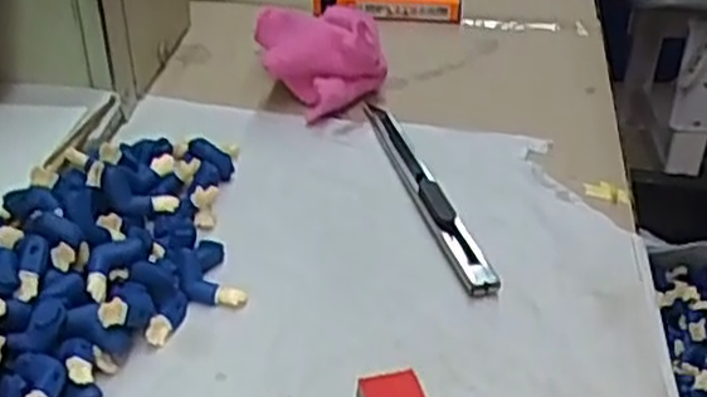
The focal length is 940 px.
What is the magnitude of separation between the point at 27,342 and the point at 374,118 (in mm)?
190

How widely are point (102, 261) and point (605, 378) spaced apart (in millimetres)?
167

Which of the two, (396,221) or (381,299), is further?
(396,221)

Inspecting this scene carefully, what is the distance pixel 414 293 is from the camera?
33.0cm

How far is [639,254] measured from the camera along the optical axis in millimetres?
349

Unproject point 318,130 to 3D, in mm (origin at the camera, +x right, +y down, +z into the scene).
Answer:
(-15, -30, 414)

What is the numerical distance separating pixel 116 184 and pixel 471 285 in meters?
0.134

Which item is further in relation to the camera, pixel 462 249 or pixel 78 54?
pixel 78 54

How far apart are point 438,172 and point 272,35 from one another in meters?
0.122

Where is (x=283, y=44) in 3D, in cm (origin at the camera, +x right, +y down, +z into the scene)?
(-3.1, -6.9, 42.3)

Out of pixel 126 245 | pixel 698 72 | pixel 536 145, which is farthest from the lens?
pixel 698 72

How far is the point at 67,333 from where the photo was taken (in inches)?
11.61

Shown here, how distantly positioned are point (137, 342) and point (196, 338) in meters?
0.019

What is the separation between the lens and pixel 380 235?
1.169ft

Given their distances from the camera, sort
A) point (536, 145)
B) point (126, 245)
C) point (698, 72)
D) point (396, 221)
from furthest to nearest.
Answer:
point (698, 72) → point (536, 145) → point (396, 221) → point (126, 245)

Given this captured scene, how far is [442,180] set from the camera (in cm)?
37.1

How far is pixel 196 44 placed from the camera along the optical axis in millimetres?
483

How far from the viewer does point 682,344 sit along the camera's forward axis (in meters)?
0.631

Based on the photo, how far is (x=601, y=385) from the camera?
0.960 ft

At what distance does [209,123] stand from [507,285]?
160 millimetres

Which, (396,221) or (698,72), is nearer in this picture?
(396,221)

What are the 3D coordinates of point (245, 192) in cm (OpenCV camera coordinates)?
(-4.3, -0.2, 37.9)

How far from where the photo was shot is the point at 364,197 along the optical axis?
37.7 cm
